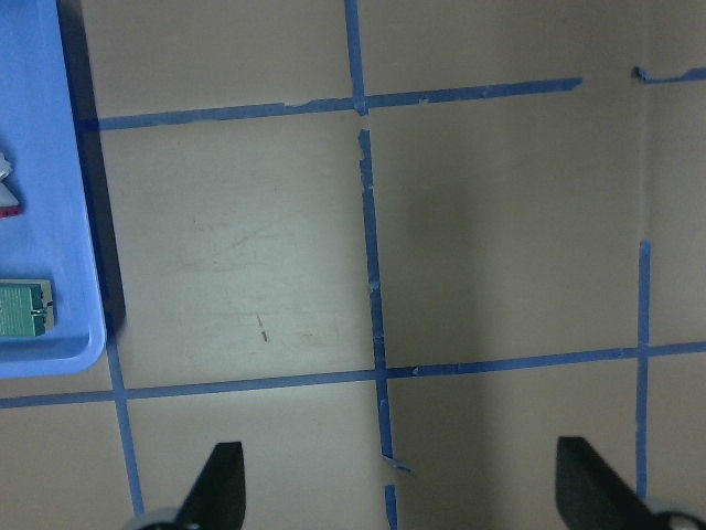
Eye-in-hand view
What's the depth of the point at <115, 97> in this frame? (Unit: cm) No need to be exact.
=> 42
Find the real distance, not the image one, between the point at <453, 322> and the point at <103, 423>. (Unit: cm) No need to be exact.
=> 33
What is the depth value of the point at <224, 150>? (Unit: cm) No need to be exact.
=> 43
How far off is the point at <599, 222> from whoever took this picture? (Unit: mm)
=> 442
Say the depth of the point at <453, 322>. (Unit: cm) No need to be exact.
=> 46
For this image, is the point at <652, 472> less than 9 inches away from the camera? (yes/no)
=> no
